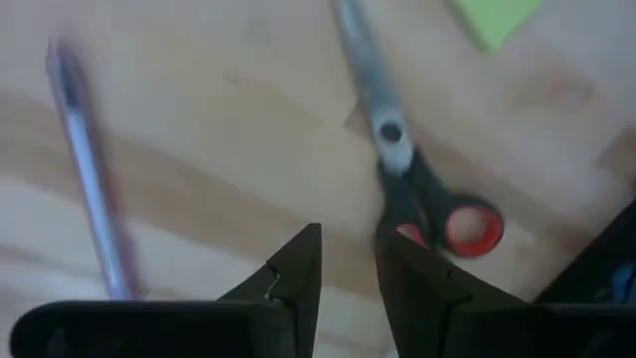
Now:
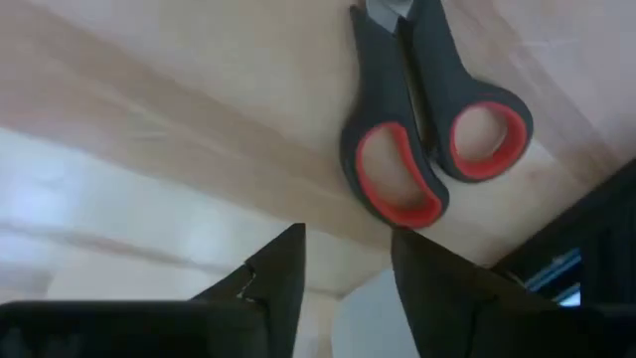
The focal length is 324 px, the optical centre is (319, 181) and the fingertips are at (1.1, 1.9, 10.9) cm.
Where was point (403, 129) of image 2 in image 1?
[416, 227]
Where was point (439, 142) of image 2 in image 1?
[440, 234]
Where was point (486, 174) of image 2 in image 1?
[476, 253]
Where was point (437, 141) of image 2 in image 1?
[439, 233]
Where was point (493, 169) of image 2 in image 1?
[481, 250]
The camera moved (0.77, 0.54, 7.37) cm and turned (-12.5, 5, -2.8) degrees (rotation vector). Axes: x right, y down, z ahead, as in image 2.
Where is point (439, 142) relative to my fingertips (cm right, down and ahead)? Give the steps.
Match in image 1: (440, 234)
Lens distortion: small
Without the rotation = (440, 234) rotated by (12.5, -5, 2.8) degrees = (406, 167)
Parallax in x = 406 − 439 = -33 px
Pixels from centre = 406 − 319 = 87 px
Depth = (focal length × move right − pixels from centre × move ahead) / parallax = (324 × 0.77 − 87 × 7.37) / (-33) = (249.48 − 641.19) / (-33) = -391.71 / (-33) = 11.9 cm
Right of the camera = (x − centre x) × depth / focal length = (439 − 319) × 11.9 / 324 = 4.4 cm
Down from the camera = (y − centre y) × depth / focal length = (142 − 181) × 11.9 / 324 = -1.4 cm
Offset = (right, down, depth) − fingertips = (4.4, -1.4, 11.9) − (1.1, 1.9, 10.9) = (3.3, -3.3, 1.0) cm
Would the fingertips close on that exact spot? no
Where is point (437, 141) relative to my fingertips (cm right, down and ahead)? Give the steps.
Match in image 1: (439, 233)
Lens distortion: small
Without the rotation = (439, 233) rotated by (12.5, -5, 2.8) degrees = (406, 166)
Parallax in x = 406 − 437 = -31 px
Pixels from centre = 406 − 319 = 87 px
Depth = (focal length × move right − pixels from centre × move ahead) / parallax = (324 × 0.77 − 87 × 7.37) / (-31) = (249.48 − 641.19) / (-31) = -391.71 / (-31) = 12.6 cm
Right of the camera = (x − centre x) × depth / focal length = (437 − 319) × 12.6 / 324 = 4.6 cm
Down from the camera = (y − centre y) × depth / focal length = (141 − 181) × 12.6 / 324 = -1.6 cm
Offset = (right, down, depth) − fingertips = (4.6, -1.6, 12.6) − (1.1, 1.9, 10.9) = (3.5, -3.5, 1.7) cm
Would the fingertips close on that exact spot? no
